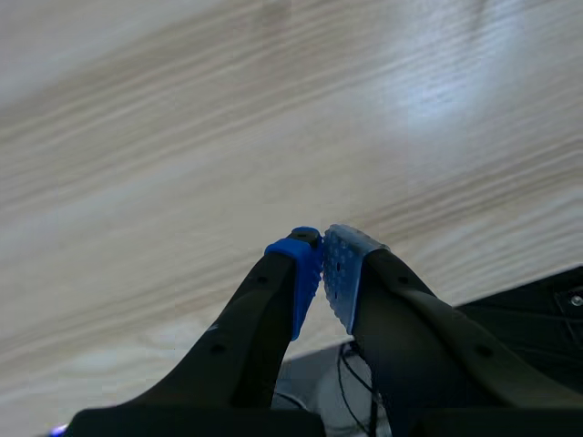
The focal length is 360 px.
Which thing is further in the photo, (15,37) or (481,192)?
(15,37)

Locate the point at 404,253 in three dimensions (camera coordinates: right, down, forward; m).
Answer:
(0.053, 0.013, 0.173)

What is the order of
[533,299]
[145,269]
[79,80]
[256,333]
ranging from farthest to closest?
[533,299], [79,80], [145,269], [256,333]

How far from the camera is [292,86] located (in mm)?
193

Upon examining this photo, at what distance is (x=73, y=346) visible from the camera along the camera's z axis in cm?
20.0

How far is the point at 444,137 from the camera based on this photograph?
0.176m

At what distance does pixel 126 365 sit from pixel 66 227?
0.088 meters

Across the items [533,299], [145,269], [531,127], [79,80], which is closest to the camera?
[531,127]

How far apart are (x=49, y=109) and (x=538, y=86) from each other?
27.4 cm

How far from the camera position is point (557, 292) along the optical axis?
0.358 metres

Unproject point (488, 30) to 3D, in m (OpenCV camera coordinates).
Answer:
(0.097, -0.098, 0.177)

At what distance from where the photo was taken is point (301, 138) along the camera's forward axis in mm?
189

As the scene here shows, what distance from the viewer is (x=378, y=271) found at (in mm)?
93

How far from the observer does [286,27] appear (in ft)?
0.648

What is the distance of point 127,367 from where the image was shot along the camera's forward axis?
193mm

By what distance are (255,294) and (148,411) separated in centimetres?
4.1

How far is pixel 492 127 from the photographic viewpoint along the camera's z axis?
0.172 m

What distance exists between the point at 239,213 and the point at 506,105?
0.143 metres

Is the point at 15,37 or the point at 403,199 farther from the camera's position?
the point at 15,37

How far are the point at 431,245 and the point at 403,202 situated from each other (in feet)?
0.081

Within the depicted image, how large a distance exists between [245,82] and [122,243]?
114 mm

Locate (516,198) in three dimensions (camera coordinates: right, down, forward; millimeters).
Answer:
(104, -13, 167)

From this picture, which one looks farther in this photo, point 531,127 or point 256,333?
point 531,127
